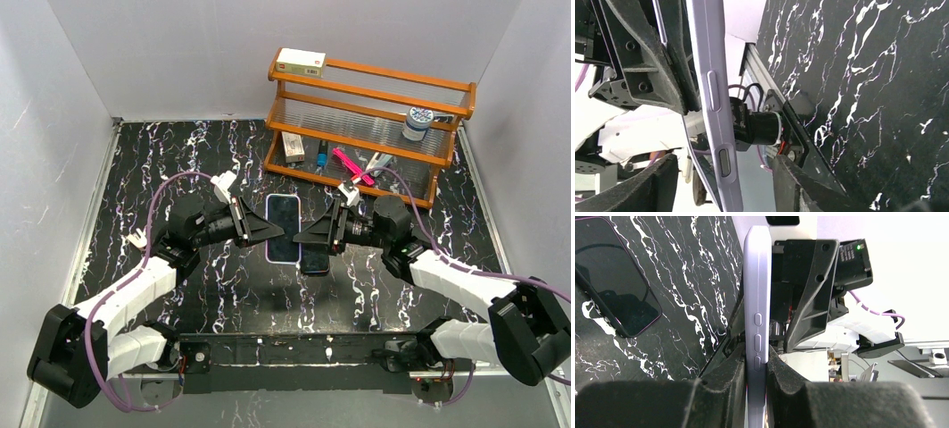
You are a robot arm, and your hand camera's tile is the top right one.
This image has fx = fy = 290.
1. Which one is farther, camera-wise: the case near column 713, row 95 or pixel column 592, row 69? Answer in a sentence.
Between pixel column 592, row 69 and the case near column 713, row 95, the one that lies farther from the camera is pixel column 592, row 69.
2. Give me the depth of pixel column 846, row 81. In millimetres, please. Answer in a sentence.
The z-distance from the camera to pixel column 846, row 81 is 381 mm.
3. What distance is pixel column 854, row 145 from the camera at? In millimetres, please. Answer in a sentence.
In this image, the depth of pixel column 854, row 145 is roughly 355 mm.
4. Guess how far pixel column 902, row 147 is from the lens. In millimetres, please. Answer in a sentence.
Along the camera's viewing axis, pixel column 902, row 147 is 289 mm out.
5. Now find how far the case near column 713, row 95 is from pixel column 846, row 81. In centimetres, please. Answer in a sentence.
Between pixel column 846, row 81 and the case near column 713, row 95, the distance is 29.9 cm.
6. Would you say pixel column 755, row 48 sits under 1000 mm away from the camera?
yes
